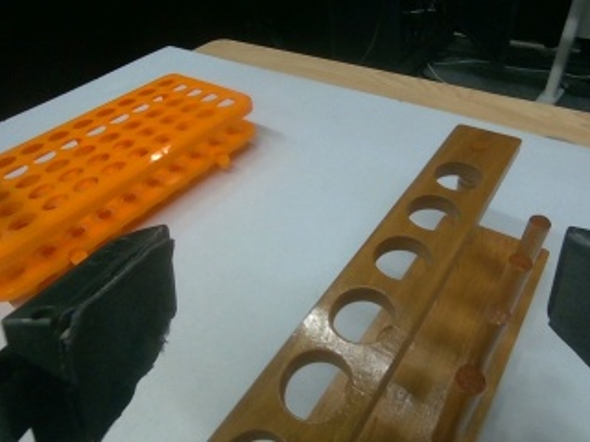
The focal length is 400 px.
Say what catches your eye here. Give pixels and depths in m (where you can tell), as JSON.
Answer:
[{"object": "orange rack", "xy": [96, 157], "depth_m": 0.321}, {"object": "wooden rack", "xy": [410, 267]}]

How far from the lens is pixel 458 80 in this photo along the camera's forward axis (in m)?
1.762

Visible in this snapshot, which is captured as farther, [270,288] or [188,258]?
[188,258]

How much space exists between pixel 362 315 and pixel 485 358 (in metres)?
0.086

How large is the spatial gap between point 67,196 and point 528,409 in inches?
12.12

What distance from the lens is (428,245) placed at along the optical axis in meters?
0.158

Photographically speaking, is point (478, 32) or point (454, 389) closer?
point (454, 389)

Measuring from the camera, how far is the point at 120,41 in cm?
123.9

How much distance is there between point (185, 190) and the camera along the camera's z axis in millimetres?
352

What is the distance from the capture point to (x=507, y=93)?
5.349 feet

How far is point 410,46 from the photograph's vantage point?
1.694m

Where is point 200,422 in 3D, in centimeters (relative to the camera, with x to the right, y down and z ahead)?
(-4.8, 10.3, 20.7)

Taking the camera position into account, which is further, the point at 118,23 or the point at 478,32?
the point at 478,32

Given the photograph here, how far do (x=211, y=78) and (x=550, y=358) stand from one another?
0.472 meters

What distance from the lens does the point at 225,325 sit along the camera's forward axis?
0.247 metres

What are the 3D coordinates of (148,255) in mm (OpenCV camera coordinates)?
(-27, 6, 77)

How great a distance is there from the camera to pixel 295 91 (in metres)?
0.463

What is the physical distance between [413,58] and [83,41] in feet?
4.186
